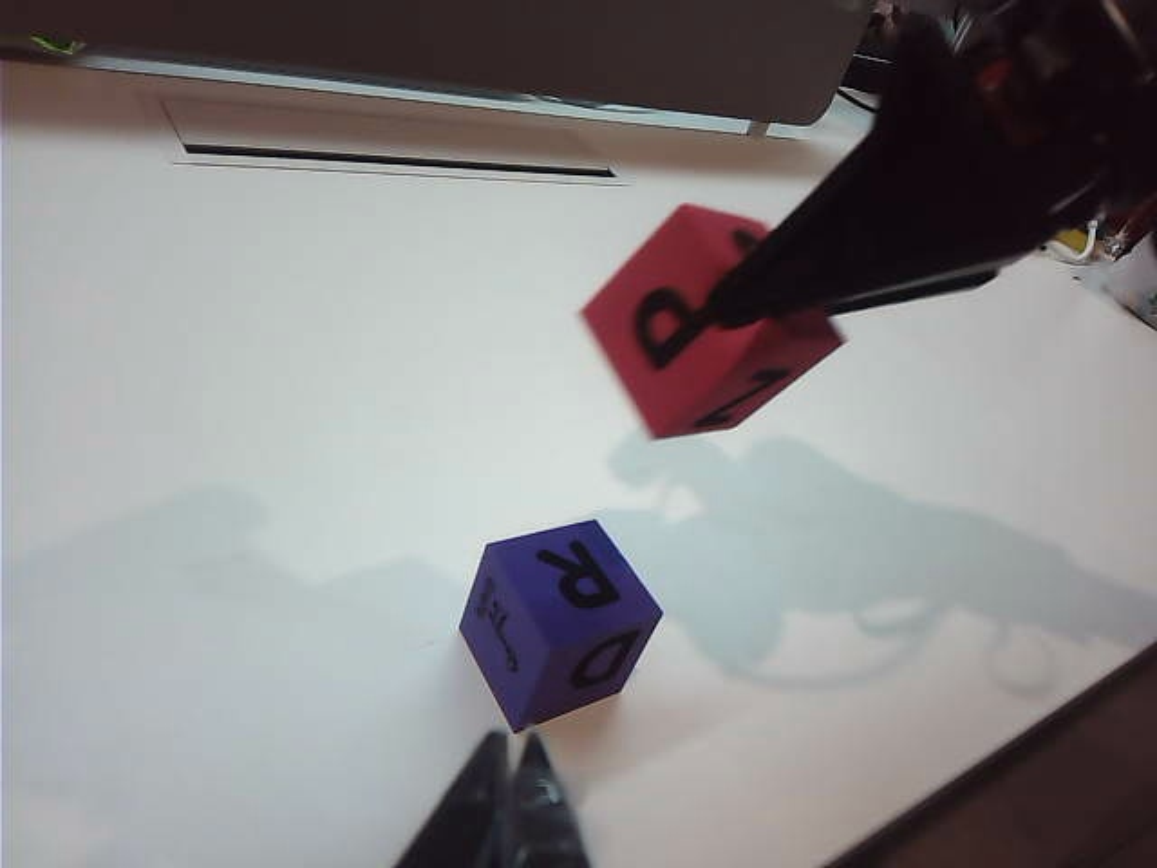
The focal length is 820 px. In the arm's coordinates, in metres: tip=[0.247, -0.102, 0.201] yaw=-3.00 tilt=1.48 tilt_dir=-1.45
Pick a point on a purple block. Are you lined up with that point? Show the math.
Purple block: at (557, 624)
Where the gripper would land if it went straight down: below the image
Gap right in the image ≈ 0.027 m
Gap up in the image ≈ 0.144 m
Image right, in the arm's axes = (cos(yaw), sin(yaw)) = (cos(-3.00), sin(-3.00)) = (-0.990, -0.141)
Image up, in the arm's axes = (-sin(yaw), cos(yaw)) = (0.141, -0.990)
Move = gap right × image right + gap up × image up = 0.027 × (-0.990, -0.141) + 0.144 × (0.141, -0.990) = (-0.006, -0.146) m
New position = tip + move = (0.247, -0.102) + (-0.006, -0.146) = (0.241, -0.248) m
Distance to move = √((-0.006)² + (-0.146)²) = 0.146 m
Lined up (within 0.02 m)? 0.146 ≥ 0.02, so no
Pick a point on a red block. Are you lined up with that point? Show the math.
Red block: at (696, 335)
Where the gripper would land if it went straight down: below the image
Gap right in the image ≈ 0.045 m
Gap up in the image ≈ 0.167 m
Image right, in the arm's axes = (cos(yaw), sin(yaw)) = (cos(-3.00), sin(-3.00)) = (-0.990, -0.141)
Image up, in the arm's axes = (-sin(yaw), cos(yaw)) = (0.141, -0.990)
Move = gap right × image right + gap up × image up = 0.045 × (-0.990, -0.141) + 0.167 × (0.141, -0.990) = (-0.021, -0.172) m
New position = tip + move = (0.247, -0.102) + (-0.021, -0.172) = (0.226, -0.274) m
Distance to move = √((-0.021)² + (-0.172)²) = 0.173 m
Lined up (within 0.02 m)? 0.173 ≥ 0.02, so no
